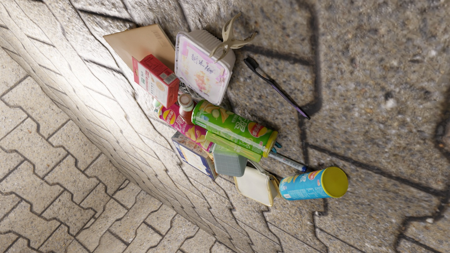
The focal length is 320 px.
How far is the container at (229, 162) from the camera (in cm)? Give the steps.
Opposite edges: (212, 153), (246, 163)
Real size ≈ 10.6 cm
Size in the image = √((246 − 212)² + (163 − 153)²) = 35 px
Distance = focal length × real size / size in the image = 320 × 10.6 / 35 = 96.9 cm
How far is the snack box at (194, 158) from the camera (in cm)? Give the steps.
Opposite edges: (172, 140), (217, 174)
Real size ≈ 22.5 cm
Size in the image = √((217 − 172)² + (174 − 140)²) = 56 px
Distance = focal length × real size / size in the image = 320 × 22.5 / 56 = 128.6 cm
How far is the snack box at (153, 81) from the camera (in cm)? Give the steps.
Opposite edges: (132, 58), (177, 96)
Real size ≈ 15.7 cm
Size in the image = √((177 − 132)² + (96 − 58)²) = 59 px
Distance = focal length × real size / size in the image = 320 × 15.7 / 59 = 85.2 cm
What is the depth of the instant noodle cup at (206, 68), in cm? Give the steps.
Opposite edges: (204, 29), (205, 99)
Real size ≈ 15.3 cm
Size in the image = √((205 − 204)² + (99 − 29)²) = 70 px
Distance = focal length × real size / size in the image = 320 × 15.3 / 70 = 69.9 cm
